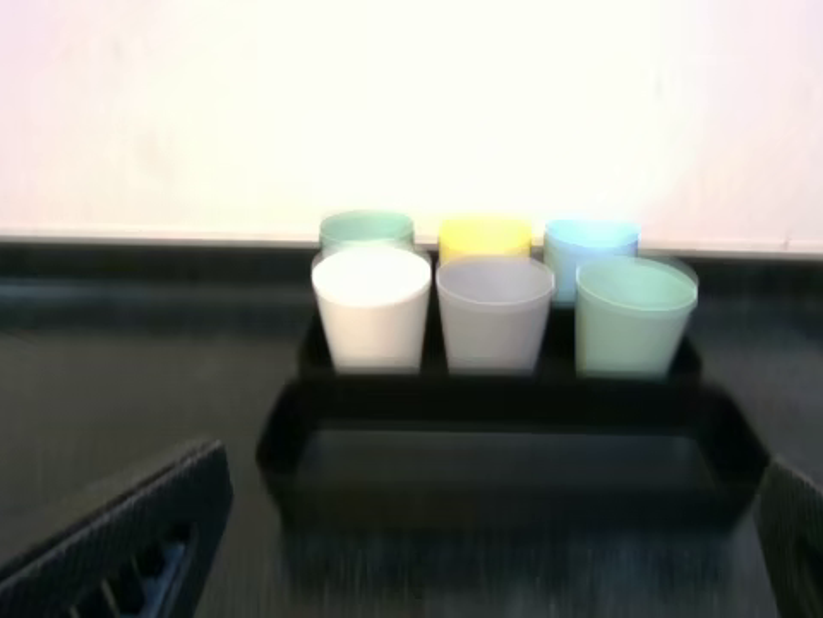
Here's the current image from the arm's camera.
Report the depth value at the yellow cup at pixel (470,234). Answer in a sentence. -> The camera sees the yellow cup at pixel (470,234) at a depth of 41.7 cm.
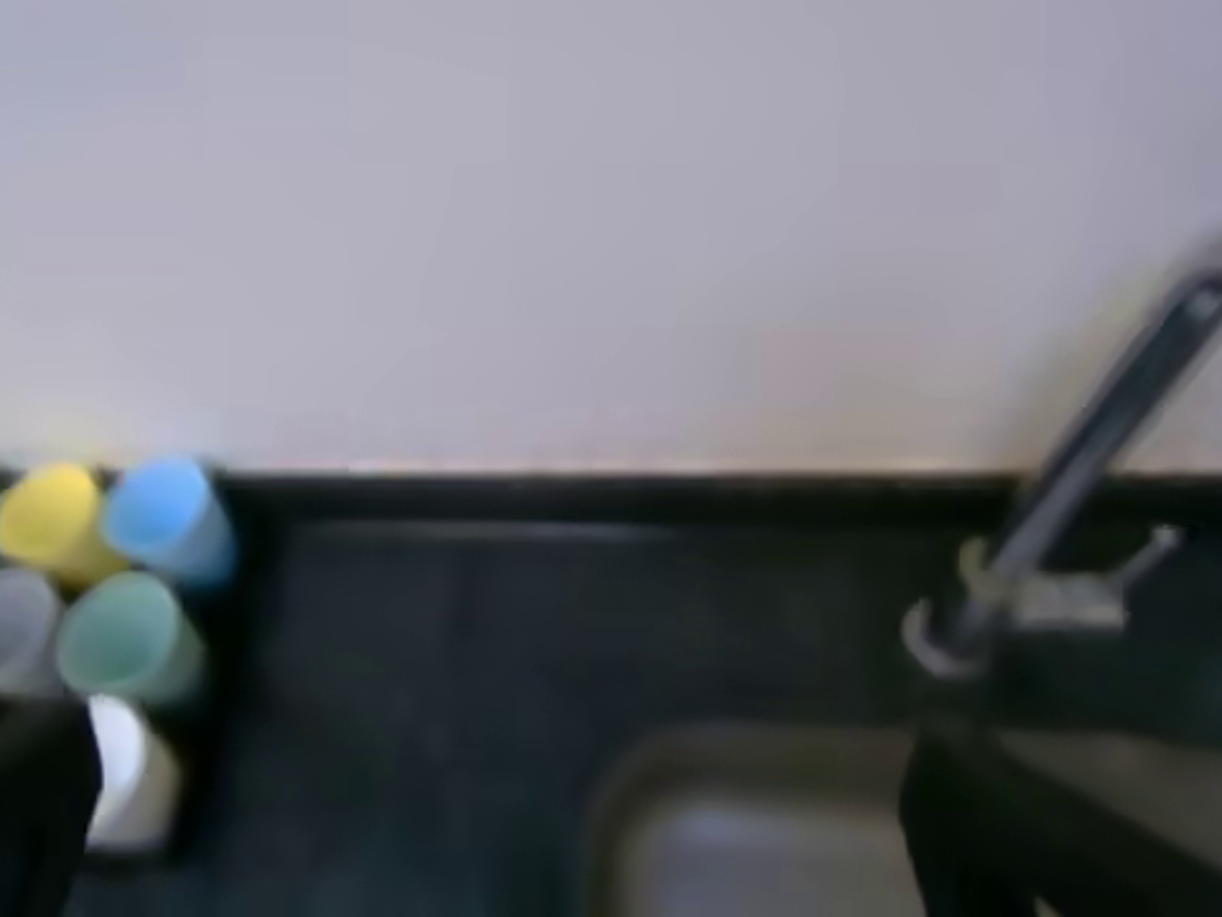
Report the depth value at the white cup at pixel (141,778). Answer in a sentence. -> The camera sees the white cup at pixel (141,778) at a depth of 45.9 cm.
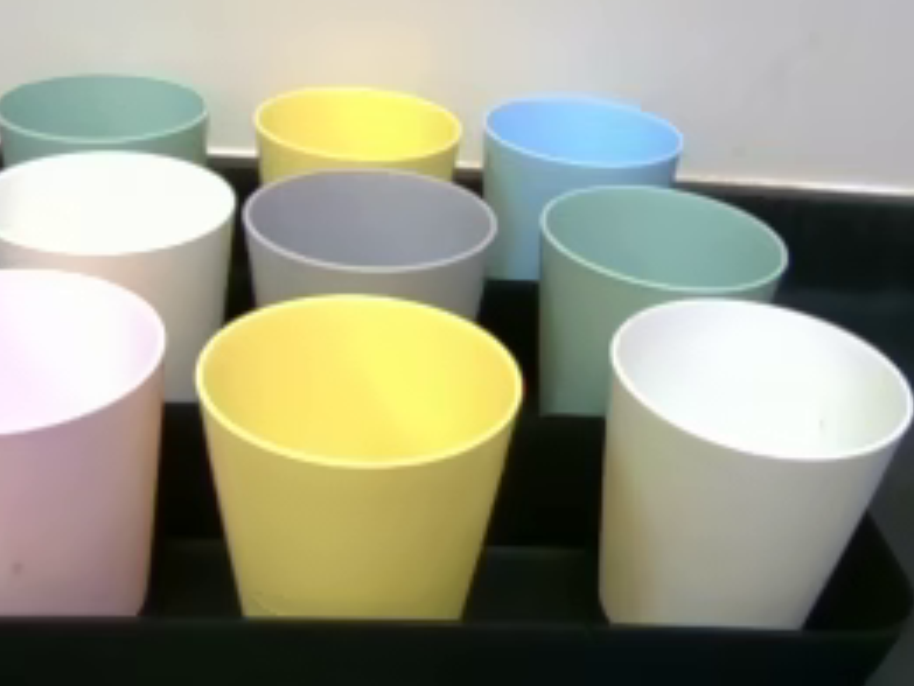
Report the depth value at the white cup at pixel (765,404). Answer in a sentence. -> The camera sees the white cup at pixel (765,404) at a depth of 29.6 cm.
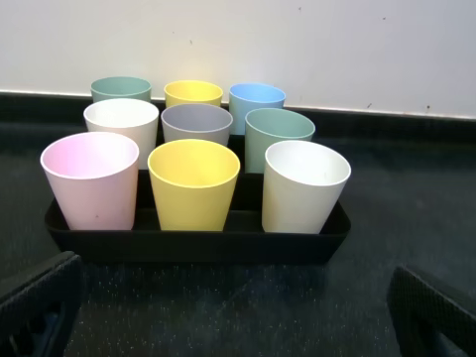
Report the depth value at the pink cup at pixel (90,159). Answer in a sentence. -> The camera sees the pink cup at pixel (90,159) at a depth of 27.9 cm.
